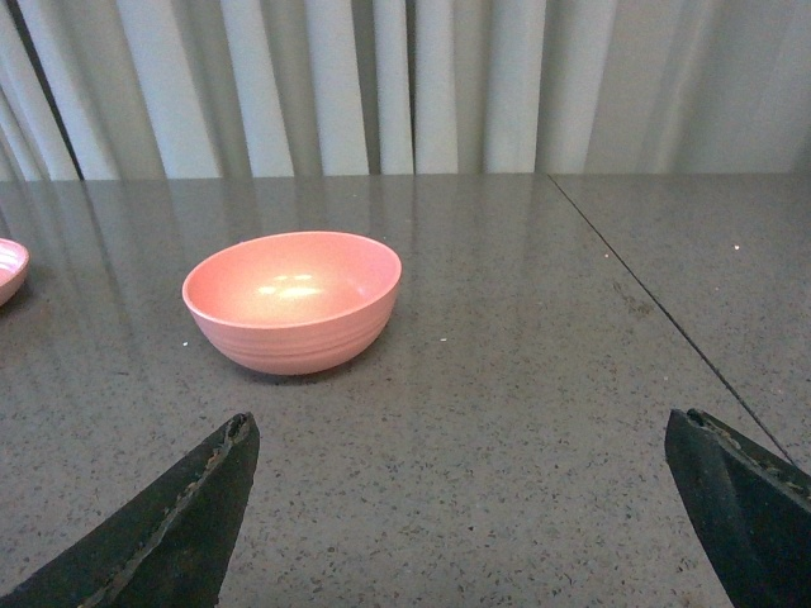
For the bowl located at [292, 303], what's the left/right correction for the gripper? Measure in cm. left 9.8 cm
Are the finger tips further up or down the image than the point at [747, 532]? up
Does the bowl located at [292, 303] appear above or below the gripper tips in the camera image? above
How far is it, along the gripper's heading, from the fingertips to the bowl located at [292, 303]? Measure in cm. 26.7 cm
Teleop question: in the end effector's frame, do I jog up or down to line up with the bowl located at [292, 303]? down
